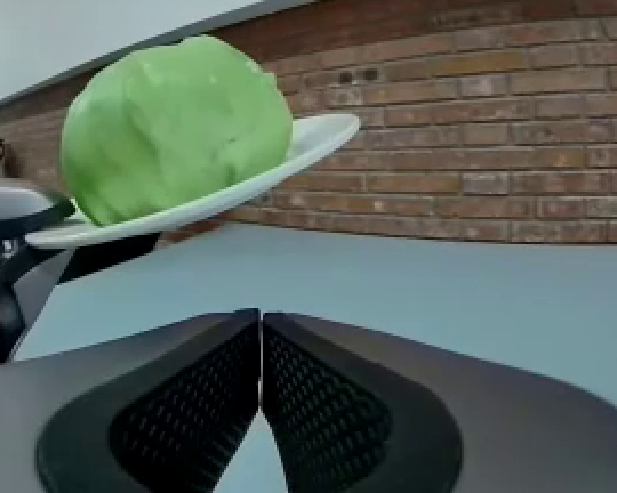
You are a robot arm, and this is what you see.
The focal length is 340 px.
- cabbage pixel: (172,124)
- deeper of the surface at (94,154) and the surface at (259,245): The surface at (259,245)
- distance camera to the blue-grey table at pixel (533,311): 527 millimeters
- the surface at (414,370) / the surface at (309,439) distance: 36 millimeters
